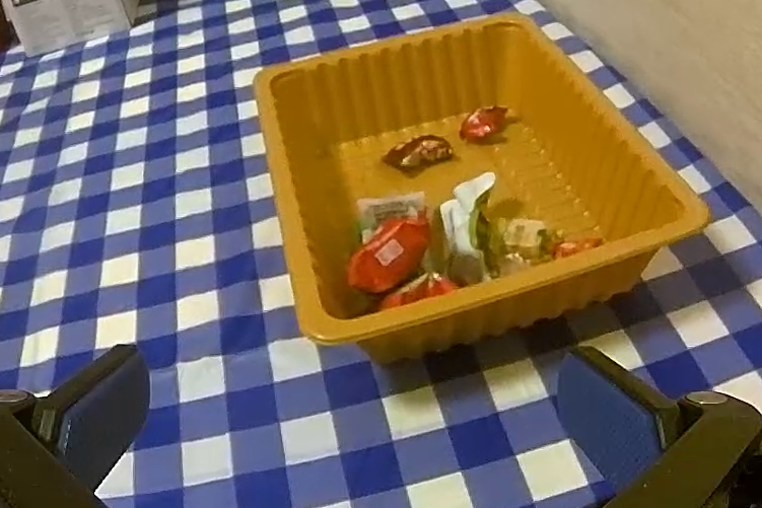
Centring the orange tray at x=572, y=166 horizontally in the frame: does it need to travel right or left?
Left

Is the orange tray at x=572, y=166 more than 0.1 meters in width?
Yes

